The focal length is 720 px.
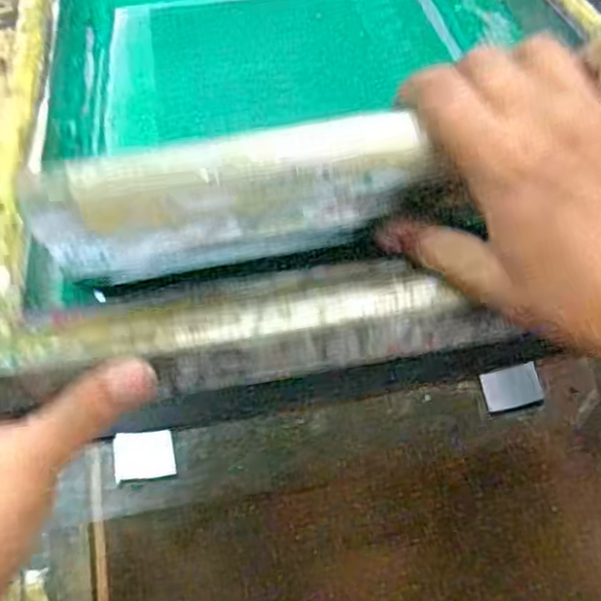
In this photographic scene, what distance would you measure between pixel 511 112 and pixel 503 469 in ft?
0.99

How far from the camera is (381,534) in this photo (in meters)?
0.48

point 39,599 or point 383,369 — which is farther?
point 383,369

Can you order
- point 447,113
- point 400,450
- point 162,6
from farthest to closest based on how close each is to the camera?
point 162,6
point 400,450
point 447,113

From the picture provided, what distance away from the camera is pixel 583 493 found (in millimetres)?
490

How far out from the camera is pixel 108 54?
54.9cm

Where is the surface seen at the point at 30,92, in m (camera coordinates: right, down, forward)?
(-0.164, -0.127, 0.443)

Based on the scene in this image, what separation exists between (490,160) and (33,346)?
0.20 metres

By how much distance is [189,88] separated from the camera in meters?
0.52

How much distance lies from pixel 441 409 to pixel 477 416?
26 millimetres

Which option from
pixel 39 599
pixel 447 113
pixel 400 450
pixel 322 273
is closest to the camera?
pixel 447 113

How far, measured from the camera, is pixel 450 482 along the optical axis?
0.50 m

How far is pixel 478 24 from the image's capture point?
559 millimetres

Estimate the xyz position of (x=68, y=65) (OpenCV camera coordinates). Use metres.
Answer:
(-0.170, -0.173, 0.533)

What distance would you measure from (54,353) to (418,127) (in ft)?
0.58

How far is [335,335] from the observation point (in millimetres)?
330

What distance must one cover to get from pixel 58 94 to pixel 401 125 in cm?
31.1

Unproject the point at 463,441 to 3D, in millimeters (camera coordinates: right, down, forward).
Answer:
(113, 98, 502)

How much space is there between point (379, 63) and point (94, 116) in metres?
0.21

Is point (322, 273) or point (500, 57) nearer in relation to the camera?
point (500, 57)

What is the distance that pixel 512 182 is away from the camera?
263 mm

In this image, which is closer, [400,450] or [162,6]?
[400,450]

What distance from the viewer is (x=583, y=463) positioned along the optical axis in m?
0.49
